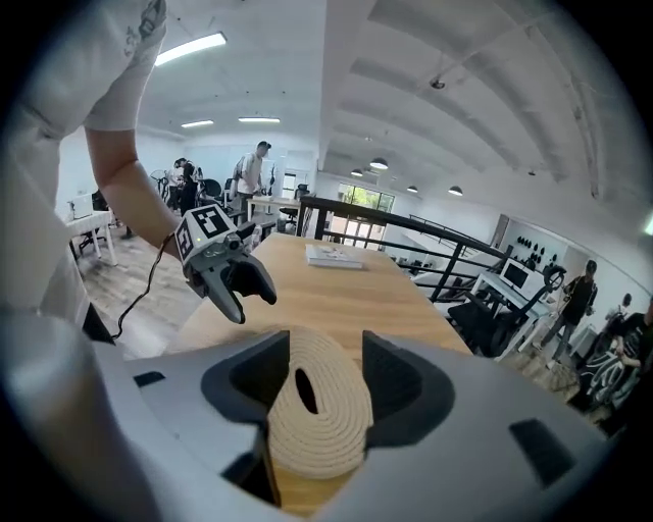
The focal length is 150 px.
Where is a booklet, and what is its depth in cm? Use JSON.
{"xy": [334, 257], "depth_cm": 70.9}
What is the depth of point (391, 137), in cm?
396.6
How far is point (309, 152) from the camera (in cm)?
471.9
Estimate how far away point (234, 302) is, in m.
0.199
